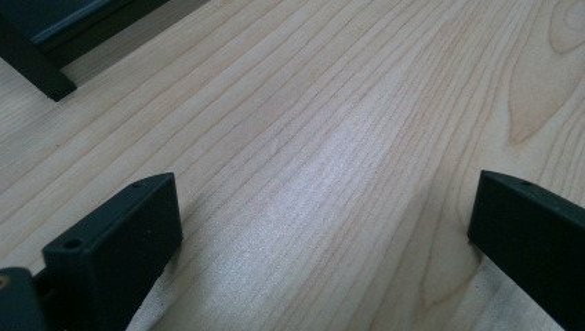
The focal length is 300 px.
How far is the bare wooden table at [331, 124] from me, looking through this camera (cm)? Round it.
11 cm

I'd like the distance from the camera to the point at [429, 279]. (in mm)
86 mm

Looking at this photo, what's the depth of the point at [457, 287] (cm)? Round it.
9 cm

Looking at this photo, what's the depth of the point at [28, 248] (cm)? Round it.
9 cm

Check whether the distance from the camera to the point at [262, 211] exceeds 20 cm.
No

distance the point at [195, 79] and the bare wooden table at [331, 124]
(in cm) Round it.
6 cm

